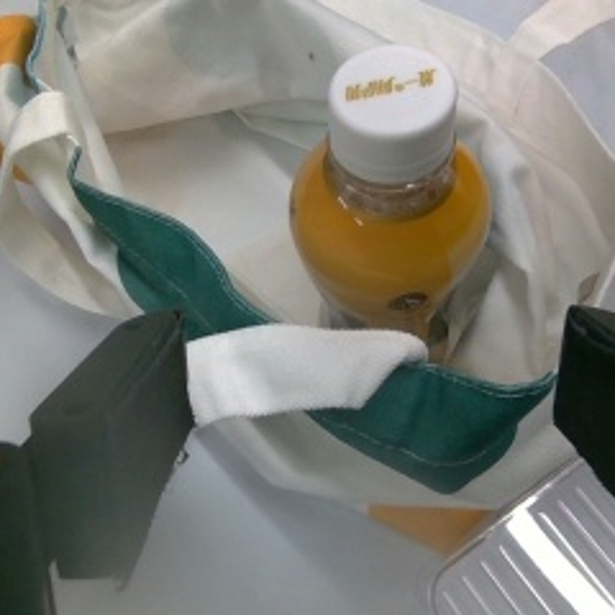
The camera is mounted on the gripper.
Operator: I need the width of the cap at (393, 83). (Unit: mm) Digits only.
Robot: 27
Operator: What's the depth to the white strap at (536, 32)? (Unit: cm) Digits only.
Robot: 24.4
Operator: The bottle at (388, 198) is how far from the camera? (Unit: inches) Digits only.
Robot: 5.4
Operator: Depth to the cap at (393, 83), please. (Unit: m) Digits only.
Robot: 0.124
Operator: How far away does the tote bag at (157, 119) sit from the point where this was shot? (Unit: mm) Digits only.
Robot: 292
